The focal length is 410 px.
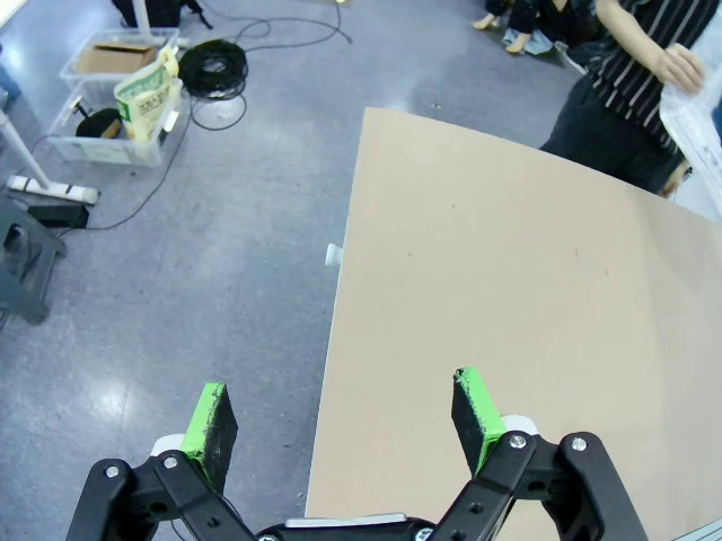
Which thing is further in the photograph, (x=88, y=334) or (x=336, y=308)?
(x=88, y=334)

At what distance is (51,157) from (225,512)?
220.2 cm

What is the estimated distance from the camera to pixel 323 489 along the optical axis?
0.364 metres

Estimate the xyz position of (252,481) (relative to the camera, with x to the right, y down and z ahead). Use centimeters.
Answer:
(-38.7, 63.2, 121.1)

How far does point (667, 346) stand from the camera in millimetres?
503

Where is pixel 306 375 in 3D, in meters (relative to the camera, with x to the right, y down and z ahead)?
(-0.215, 0.290, 1.356)

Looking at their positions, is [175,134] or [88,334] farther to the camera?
[175,134]

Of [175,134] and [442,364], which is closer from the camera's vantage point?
[442,364]

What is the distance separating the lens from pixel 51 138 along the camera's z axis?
138.5cm

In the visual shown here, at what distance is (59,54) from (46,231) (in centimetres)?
145.4

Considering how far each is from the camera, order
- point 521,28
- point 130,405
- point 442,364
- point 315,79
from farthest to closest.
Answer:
point 521,28, point 315,79, point 130,405, point 442,364

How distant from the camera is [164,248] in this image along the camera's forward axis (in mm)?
1441

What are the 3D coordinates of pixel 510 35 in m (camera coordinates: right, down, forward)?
(0.938, -1.698, 2.228)

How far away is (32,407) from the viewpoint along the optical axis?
1.147m

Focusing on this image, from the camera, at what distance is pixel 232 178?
1580 millimetres

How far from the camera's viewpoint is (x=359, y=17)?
2.081m

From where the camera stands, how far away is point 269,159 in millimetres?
1631

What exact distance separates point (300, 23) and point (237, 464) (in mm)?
2260

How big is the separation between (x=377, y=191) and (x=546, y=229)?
0.244 meters

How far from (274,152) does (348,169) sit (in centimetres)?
32.6

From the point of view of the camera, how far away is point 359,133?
173.9 centimetres

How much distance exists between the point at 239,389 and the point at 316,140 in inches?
42.88

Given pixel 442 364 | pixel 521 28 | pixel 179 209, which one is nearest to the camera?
pixel 442 364
